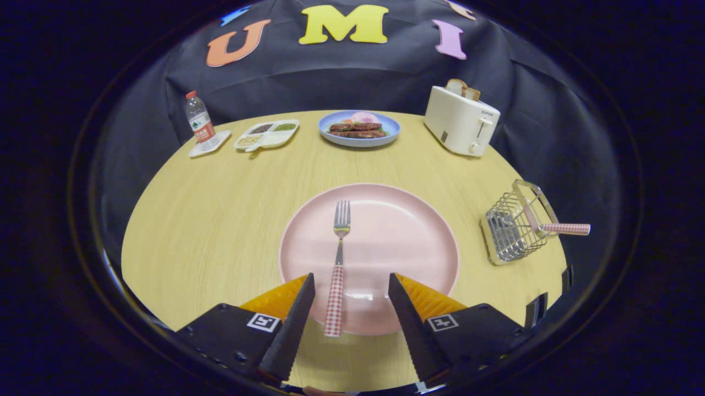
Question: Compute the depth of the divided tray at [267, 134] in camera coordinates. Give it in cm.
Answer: Approx. 36.8 cm

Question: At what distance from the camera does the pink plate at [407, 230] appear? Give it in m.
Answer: Approx. 0.218 m

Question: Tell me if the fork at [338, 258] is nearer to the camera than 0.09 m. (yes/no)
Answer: No

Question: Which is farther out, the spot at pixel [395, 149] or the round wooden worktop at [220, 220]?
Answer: The spot at pixel [395, 149]

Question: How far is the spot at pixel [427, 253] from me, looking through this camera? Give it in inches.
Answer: Approx. 7.7 in

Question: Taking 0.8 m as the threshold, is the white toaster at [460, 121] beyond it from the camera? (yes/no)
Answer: No

